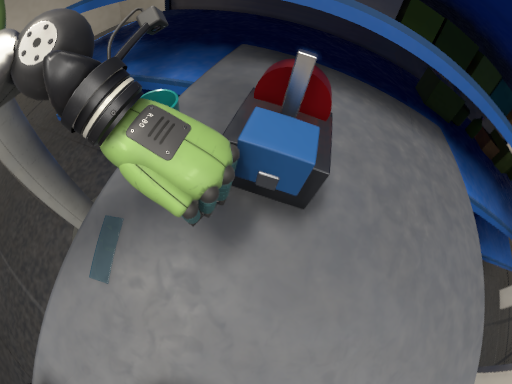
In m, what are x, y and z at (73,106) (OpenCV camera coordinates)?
(-0.114, -0.053, 0.084)

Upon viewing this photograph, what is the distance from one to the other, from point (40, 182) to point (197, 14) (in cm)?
177.9

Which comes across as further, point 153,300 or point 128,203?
point 128,203

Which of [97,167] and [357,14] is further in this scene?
[97,167]

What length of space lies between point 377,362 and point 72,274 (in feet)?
1.462

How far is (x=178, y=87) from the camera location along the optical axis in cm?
58.9

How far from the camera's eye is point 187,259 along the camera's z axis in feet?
0.767

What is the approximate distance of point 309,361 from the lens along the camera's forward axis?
184mm

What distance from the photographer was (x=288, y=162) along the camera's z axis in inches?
6.87

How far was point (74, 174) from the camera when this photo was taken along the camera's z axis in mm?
1098

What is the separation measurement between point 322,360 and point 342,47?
1733 mm

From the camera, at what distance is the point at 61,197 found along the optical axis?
0.501 m

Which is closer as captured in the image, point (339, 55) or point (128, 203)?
point (128, 203)

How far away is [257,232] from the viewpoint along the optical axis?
0.872 feet

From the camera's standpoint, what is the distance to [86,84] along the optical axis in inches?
3.23

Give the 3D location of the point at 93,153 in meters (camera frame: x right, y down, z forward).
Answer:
(-1.256, -0.298, 1.214)

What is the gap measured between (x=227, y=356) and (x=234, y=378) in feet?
0.101

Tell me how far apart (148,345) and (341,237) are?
0.297 meters

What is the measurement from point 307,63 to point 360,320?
0.319 meters

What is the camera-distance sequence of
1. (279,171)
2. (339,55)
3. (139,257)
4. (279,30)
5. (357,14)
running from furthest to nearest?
(279,30), (339,55), (357,14), (139,257), (279,171)

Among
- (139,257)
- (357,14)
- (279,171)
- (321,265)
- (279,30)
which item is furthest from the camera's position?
(279,30)

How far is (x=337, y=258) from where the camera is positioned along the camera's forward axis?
0.854 feet

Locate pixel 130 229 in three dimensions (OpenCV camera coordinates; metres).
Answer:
(-0.171, 0.051, 0.239)
